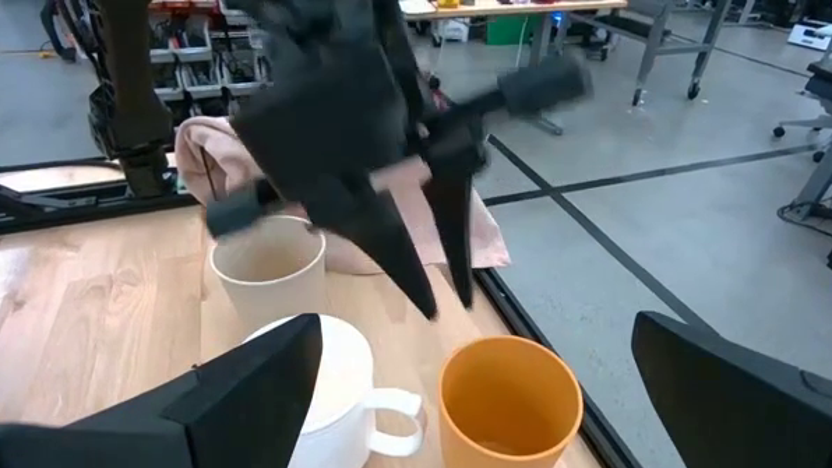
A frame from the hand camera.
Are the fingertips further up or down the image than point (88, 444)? up
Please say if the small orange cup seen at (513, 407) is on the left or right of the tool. right
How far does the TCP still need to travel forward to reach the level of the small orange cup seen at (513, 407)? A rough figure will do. 14 cm
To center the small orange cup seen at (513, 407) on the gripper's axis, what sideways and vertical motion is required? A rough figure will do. 4 cm right, 14 cm down
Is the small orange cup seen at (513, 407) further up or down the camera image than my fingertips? down
